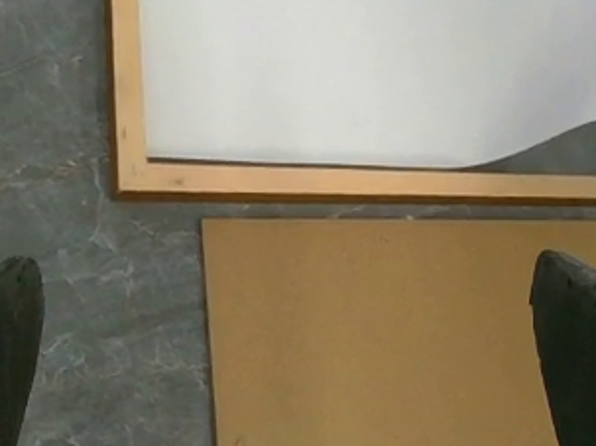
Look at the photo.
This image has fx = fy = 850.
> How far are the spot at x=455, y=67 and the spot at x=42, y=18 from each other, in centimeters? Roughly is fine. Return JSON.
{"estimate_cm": 26}
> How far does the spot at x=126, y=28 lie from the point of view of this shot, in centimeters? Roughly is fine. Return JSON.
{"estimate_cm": 46}
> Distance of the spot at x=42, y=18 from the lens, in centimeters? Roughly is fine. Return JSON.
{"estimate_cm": 46}
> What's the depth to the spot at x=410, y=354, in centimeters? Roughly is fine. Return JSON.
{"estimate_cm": 49}
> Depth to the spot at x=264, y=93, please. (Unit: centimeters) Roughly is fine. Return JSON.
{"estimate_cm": 50}
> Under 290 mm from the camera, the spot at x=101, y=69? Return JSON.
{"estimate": false}
